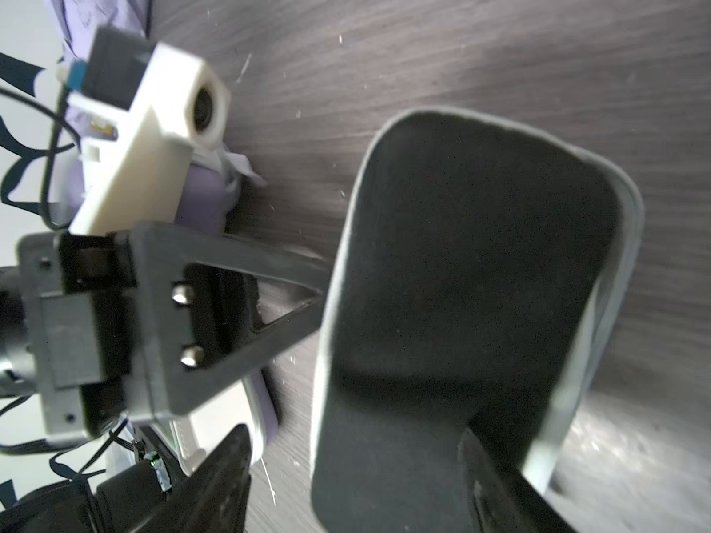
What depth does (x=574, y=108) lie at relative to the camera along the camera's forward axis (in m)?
0.096

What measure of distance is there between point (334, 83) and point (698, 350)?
0.173 m

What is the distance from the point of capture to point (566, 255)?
0.082 m

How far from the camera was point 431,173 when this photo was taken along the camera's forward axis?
0.092 metres

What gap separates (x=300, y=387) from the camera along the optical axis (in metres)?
0.206

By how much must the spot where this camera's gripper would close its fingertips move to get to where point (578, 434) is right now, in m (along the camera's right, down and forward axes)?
(0.079, 0.007, 0.012)

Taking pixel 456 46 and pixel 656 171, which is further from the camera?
pixel 456 46

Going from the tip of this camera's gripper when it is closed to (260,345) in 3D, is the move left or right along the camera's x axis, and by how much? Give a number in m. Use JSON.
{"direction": "left", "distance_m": 0.042}

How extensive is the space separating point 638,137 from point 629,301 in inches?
1.89

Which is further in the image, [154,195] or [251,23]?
[251,23]

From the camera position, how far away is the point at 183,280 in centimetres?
11.0

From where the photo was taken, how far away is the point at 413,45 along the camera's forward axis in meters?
0.127

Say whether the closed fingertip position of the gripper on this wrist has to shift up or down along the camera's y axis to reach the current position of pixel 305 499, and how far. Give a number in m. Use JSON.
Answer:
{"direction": "down", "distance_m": 0.109}

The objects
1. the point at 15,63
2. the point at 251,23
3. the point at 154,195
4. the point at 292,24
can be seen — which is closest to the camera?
the point at 154,195

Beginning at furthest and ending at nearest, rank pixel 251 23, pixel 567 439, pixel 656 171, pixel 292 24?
pixel 251 23 → pixel 292 24 → pixel 567 439 → pixel 656 171

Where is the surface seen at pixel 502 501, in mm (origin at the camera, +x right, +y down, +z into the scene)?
(32, 47, 63)

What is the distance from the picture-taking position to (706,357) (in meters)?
0.084

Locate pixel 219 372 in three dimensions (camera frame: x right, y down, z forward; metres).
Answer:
(-0.051, 0.037, 0.114)

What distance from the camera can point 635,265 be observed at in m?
0.092

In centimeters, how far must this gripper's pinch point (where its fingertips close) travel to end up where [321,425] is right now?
3.1

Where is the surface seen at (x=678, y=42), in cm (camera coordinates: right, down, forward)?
(9.1, -5.8, 8.1)

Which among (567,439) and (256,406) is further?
(256,406)

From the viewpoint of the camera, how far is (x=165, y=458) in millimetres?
372

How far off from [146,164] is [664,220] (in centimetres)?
18.8

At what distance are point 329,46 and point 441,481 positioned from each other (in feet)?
0.609

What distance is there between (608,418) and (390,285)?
8.8cm

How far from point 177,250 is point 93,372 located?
43mm
